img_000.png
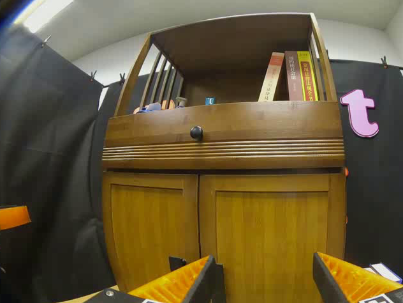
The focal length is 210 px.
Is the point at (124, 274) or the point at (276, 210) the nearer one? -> The point at (276, 210).
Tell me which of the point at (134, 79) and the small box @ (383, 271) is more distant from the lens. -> The point at (134, 79).
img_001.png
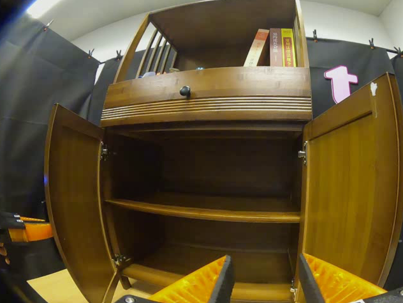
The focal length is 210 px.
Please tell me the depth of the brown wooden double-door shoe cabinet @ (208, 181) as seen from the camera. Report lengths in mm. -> 866 millimetres.
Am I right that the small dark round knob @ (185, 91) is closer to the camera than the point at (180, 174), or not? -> Yes.
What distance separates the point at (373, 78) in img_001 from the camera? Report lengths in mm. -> 785 millimetres.
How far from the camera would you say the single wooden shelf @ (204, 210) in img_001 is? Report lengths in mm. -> 527 millimetres.
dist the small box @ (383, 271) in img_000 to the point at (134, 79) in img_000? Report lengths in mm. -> 1042 millimetres.
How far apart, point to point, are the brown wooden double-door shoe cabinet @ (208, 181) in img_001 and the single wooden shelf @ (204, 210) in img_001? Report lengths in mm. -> 341 millimetres.
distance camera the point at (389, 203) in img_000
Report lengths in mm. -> 616 millimetres.
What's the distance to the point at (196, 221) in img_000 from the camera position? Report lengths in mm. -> 393 millimetres.
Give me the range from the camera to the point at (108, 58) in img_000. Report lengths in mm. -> 2260 millimetres.
